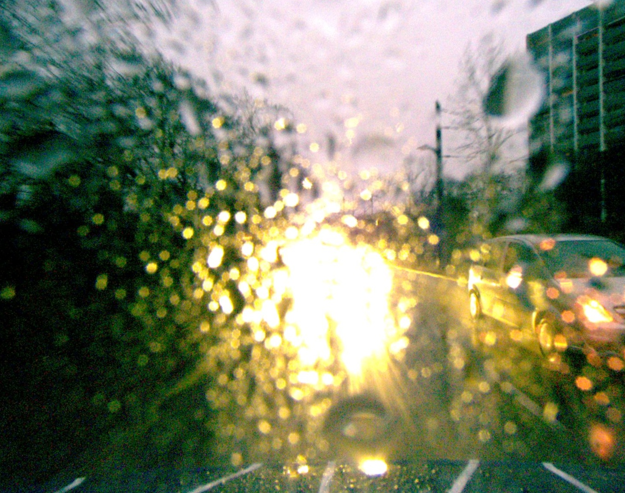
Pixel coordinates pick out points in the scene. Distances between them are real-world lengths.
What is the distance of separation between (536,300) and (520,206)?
60.0 metres

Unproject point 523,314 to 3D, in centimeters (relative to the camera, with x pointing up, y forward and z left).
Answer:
(-94, 567, -292)

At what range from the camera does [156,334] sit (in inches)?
292

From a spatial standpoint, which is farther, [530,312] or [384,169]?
[384,169]

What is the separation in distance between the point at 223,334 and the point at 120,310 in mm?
2400

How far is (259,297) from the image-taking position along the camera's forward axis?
12.6 m

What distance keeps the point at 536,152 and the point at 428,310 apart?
8090 centimetres

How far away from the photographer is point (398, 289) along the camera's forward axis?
49.2 feet

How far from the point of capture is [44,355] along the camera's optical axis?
5724 mm

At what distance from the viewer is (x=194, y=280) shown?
14.5 meters

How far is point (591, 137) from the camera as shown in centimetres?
6917

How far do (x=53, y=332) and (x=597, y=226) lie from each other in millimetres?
49124

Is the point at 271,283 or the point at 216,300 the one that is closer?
the point at 216,300

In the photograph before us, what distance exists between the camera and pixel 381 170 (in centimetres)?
3506

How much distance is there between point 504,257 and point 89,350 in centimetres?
640

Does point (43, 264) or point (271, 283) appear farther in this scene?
point (271, 283)

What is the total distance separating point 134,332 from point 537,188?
4863 centimetres

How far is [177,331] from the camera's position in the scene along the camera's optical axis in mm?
7622

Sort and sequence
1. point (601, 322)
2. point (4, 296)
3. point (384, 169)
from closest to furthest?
point (601, 322) → point (4, 296) → point (384, 169)

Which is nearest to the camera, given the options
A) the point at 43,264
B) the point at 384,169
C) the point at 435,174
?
the point at 43,264

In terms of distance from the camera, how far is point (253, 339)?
25.5 ft

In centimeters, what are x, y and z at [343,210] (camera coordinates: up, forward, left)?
(564, 6509, -491)

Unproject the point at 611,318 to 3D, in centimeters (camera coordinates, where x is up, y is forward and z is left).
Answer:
(-88, 500, -370)
